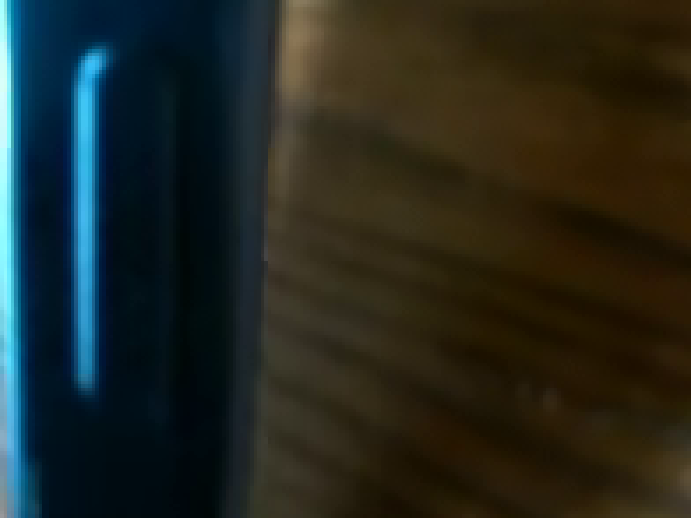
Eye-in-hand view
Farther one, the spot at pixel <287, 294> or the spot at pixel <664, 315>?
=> spot at pixel <287, 294>
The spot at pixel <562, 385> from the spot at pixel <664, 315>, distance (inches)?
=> 0.5
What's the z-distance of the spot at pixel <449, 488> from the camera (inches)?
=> 4.7
